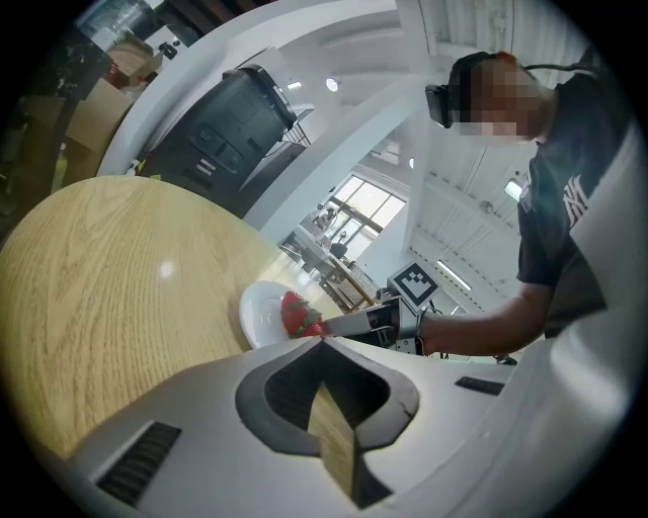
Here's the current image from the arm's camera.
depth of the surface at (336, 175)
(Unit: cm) roughly 87.3 cm
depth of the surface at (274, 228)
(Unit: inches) roughly 33.5 in
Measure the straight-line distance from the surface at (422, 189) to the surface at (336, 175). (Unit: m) roughly 2.240 m
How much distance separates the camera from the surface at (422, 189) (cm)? roughly 225.5 cm
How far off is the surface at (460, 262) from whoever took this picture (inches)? roughly 121.8 in
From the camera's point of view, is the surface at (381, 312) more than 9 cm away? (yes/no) yes
